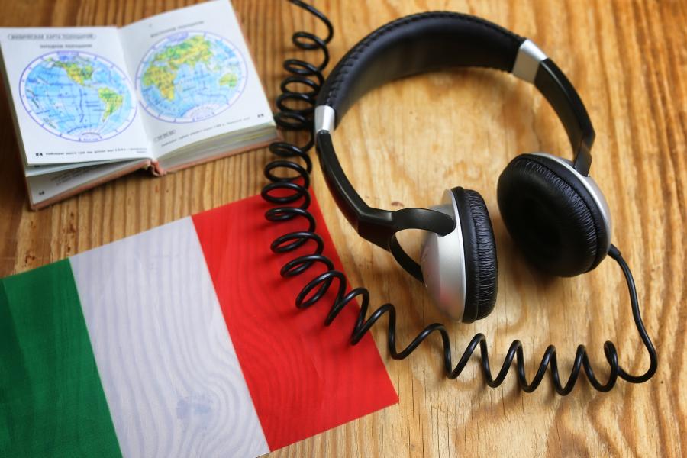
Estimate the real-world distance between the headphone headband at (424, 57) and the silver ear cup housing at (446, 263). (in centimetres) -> 17.4 centimetres
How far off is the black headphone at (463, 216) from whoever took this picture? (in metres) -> 0.570 metres
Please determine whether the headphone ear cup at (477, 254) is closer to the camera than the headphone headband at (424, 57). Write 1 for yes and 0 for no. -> 1
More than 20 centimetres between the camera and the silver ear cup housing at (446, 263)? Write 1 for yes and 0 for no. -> 1
